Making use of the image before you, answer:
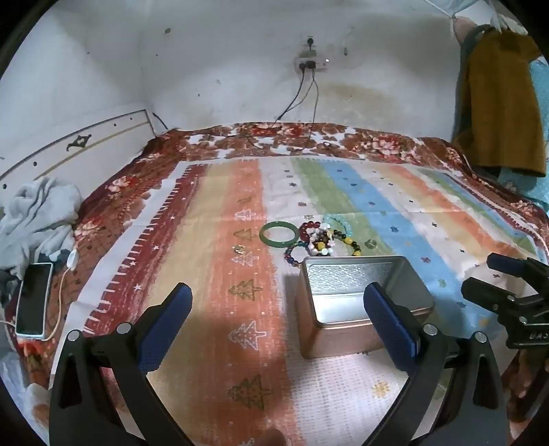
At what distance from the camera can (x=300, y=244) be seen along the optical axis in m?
0.369

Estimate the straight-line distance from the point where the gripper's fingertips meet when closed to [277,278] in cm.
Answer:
17.1

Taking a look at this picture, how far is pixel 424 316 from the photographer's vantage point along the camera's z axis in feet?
0.558

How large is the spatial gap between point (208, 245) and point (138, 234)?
16.4 cm

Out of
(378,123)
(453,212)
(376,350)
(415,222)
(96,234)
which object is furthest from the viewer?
(378,123)

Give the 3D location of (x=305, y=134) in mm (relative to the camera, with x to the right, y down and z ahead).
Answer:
(143, -487, 1031)

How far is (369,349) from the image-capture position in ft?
0.639

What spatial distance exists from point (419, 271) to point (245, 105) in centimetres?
114.2

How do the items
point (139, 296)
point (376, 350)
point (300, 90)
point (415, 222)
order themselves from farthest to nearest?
point (300, 90) > point (415, 222) > point (139, 296) > point (376, 350)

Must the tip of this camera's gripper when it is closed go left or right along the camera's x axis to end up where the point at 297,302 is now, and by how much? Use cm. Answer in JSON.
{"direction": "right", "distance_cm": 2.4}

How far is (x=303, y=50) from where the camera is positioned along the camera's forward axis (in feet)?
2.823

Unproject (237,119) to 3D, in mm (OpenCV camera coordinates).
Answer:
(-230, -614, 1079)

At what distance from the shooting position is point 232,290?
0.890ft

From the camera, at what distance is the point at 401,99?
1003 millimetres

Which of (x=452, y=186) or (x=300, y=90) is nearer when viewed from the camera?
(x=452, y=186)

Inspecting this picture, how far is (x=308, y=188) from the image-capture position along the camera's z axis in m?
0.570

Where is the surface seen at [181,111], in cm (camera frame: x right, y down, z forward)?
(-56.9, -67.9, 101.3)

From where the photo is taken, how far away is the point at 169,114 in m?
1.013

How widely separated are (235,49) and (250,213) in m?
1.038

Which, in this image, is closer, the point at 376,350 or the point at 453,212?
the point at 376,350

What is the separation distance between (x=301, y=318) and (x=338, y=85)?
1.233 metres

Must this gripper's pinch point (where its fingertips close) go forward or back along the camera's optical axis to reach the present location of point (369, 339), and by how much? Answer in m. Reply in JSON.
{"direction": "forward", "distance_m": 0.050}

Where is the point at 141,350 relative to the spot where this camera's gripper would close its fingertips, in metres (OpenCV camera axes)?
(-0.047, 0.008, -0.078)

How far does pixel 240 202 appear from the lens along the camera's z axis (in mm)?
490

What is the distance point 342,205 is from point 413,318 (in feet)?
1.475

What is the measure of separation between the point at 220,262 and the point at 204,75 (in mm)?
1129

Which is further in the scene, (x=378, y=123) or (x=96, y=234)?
(x=378, y=123)
